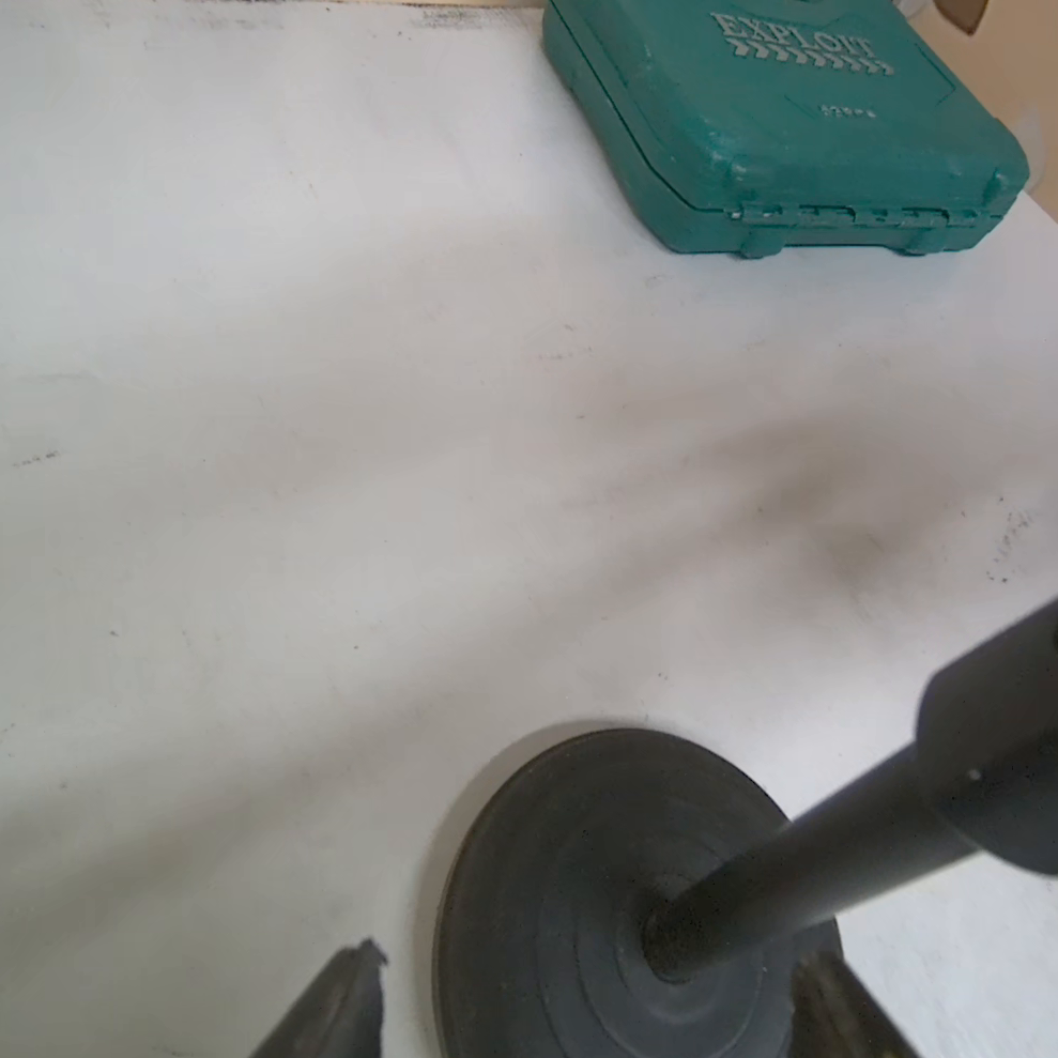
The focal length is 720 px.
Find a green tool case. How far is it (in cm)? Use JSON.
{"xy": [781, 116], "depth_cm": 34.4}
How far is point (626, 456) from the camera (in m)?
0.282
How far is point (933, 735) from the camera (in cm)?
8.8
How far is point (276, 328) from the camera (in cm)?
26.0
